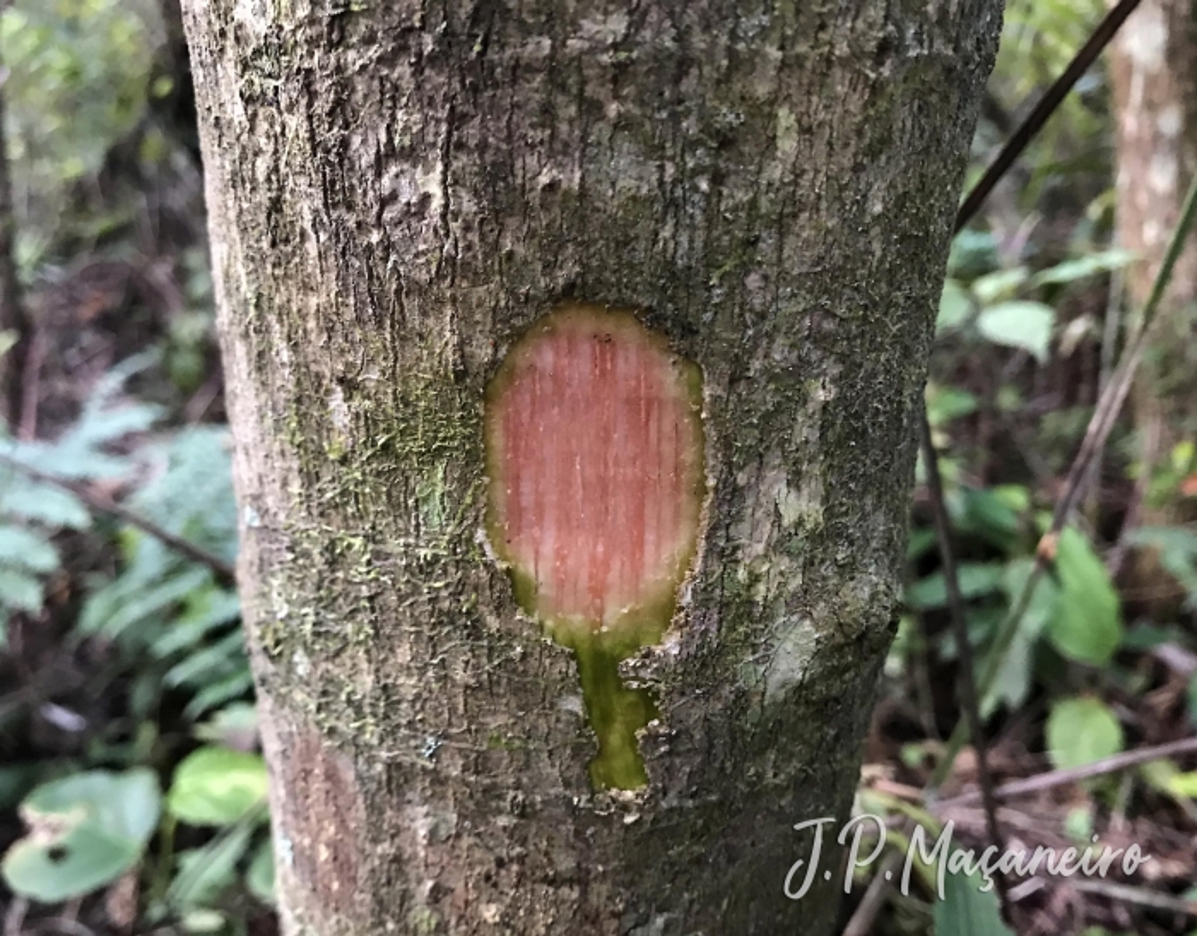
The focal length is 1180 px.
Q1. Can you tell how far the knife cut in bark is from the camera? Reply in plain English.
A1. Along the camera's viewing axis, the knife cut in bark is 19.9 centimetres out.

Q2. distance camera the thin branch at (961, 645)
Reply in plain English.
A2. In this image, the depth of the thin branch at (961, 645) is roughly 33.6 centimetres.

Q3. Estimate depth: point (602, 5). Reply in plain English.
A3. Point (602, 5) is at a depth of 17.3 centimetres.

Q4. Looking at this photo, what's the depth of point (825, 255)? Reply in plain English.
A4. Seen from the camera, point (825, 255) lies at a depth of 19.1 centimetres.

Q5. Tell me the distance from the viewpoint to point (460, 803). Reply in plain English.
A5. The distance from the camera to point (460, 803) is 21.9 centimetres.

Q6. How much distance separates the camera from point (819, 360)? Reply in plain English.
A6. Point (819, 360) has a depth from the camera of 19.6 centimetres.

